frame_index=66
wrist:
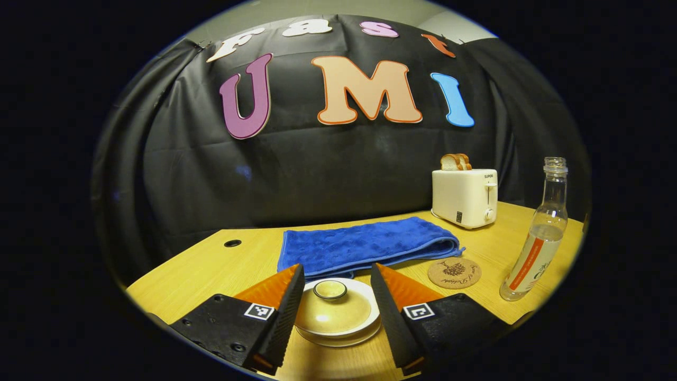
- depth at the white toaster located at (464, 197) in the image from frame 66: 31.3 cm
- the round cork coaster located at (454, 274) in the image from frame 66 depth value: 17.7 cm
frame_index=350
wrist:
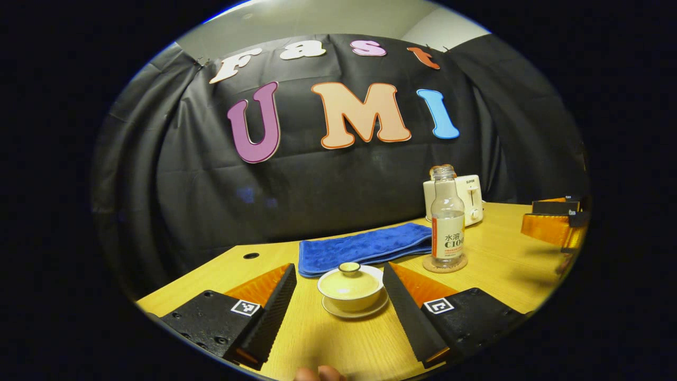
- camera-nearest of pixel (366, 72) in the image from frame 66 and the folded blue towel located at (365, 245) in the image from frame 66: the folded blue towel located at (365, 245) in the image from frame 66
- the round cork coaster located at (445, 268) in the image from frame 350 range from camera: 21.5 cm
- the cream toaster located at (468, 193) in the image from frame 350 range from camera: 35.4 cm
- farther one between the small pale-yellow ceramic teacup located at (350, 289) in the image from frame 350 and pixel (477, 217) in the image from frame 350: pixel (477, 217) in the image from frame 350
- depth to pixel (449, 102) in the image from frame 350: 57.3 cm
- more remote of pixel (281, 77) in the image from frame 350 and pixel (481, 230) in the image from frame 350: pixel (281, 77) in the image from frame 350
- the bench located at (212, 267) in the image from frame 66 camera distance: 24.7 cm
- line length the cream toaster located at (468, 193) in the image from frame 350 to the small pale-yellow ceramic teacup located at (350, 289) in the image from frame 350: 40.4 cm
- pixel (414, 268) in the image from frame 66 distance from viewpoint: 22.7 cm
